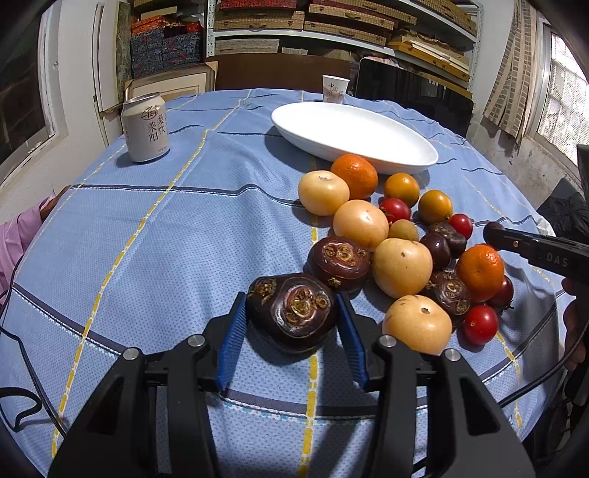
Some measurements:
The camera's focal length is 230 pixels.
camera depth of the spot at x=270, y=100	0.503m
foreground pick, the spot at x=183, y=238 vs the spot at x=409, y=323	the spot at x=409, y=323
distance camera to the spot at x=157, y=296	0.124m
